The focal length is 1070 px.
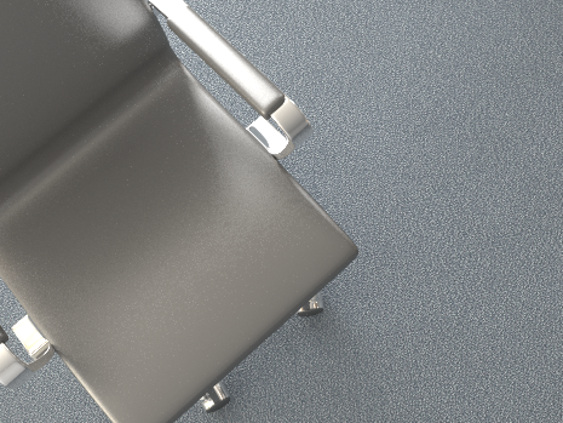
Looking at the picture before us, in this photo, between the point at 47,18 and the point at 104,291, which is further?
the point at 104,291

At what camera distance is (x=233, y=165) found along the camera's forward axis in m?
1.89

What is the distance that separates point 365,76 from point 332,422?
2.57 ft

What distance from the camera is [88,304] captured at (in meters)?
1.85

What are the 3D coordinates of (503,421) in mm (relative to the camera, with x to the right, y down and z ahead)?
(459, 434, 2215)

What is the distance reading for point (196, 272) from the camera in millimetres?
1829

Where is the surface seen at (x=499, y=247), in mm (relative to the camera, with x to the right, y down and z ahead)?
(475, 80, 2317)

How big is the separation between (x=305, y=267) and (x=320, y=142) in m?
0.69

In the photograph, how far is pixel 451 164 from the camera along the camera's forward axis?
7.83 ft

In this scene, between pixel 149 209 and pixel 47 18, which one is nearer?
pixel 47 18

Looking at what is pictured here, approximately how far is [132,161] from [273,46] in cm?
69

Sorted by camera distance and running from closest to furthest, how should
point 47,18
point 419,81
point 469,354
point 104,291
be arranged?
1. point 47,18
2. point 104,291
3. point 469,354
4. point 419,81

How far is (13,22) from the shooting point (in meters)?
1.65

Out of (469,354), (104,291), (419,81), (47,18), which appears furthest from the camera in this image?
(419,81)

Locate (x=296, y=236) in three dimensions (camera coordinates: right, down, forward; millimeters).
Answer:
(25, 42, 1820)

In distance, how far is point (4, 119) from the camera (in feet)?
5.74

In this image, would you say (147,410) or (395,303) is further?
(395,303)

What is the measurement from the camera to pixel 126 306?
1833mm

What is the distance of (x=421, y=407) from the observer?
225cm

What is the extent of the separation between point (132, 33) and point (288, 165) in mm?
725

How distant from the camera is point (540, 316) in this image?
226cm

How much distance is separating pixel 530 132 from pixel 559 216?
0.67 ft

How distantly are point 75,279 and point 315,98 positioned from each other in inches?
32.5
